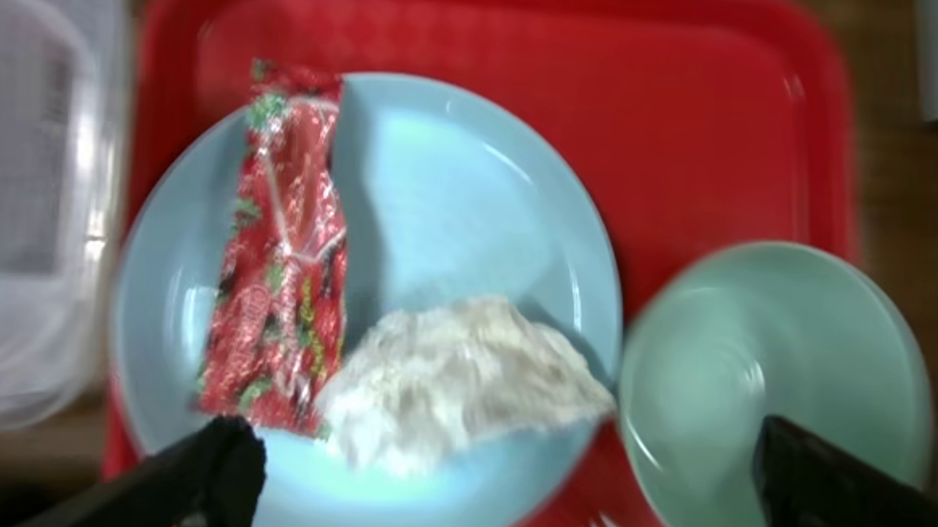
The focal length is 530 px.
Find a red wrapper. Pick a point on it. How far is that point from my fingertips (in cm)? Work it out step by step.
Where the fingertips would meet: pixel (503, 444), depth ≈ 9.5 cm
Red wrapper: pixel (278, 314), depth ≈ 19.8 cm
Forward = object depth - fingertip depth = 19.8 - 9.5 = 10.3 cm
Right of the fingertips ≈ -8.6 cm
Down from the fingertips ≈ -1.3 cm
Distance = √(forward² + right² + down²) = √(10.3² + (-8.6)² + (-1.3)²) = 13.5 cm
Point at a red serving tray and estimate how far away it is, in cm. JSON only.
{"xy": [671, 76], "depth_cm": 24.5}
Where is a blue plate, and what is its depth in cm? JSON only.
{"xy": [473, 219], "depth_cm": 22.2}
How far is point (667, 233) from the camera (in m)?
0.238
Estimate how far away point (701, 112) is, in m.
0.246
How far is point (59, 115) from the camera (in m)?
0.173
